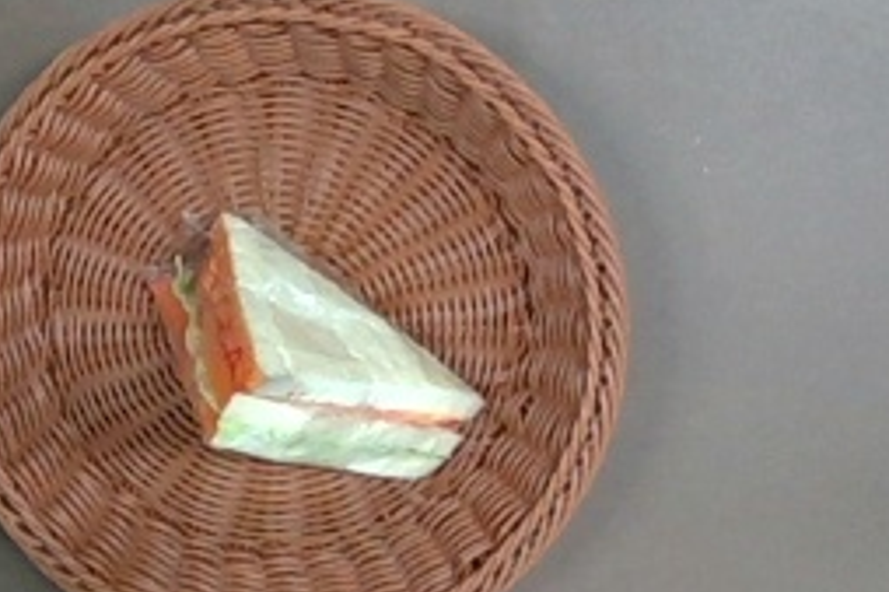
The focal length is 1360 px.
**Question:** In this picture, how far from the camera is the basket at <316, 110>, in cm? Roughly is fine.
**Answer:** 59cm.

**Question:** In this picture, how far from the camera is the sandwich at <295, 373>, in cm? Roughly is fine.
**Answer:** 50cm.

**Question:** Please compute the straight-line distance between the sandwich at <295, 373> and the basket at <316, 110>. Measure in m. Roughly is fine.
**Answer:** 0.14m.

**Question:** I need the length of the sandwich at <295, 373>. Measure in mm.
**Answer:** 143mm.

